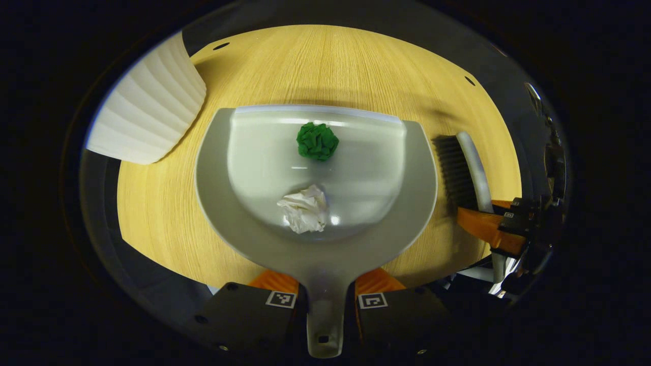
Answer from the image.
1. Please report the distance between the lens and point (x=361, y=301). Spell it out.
six centimetres
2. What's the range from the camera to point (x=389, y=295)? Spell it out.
six centimetres
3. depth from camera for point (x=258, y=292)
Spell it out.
six centimetres
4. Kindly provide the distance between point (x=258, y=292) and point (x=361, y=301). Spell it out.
five centimetres
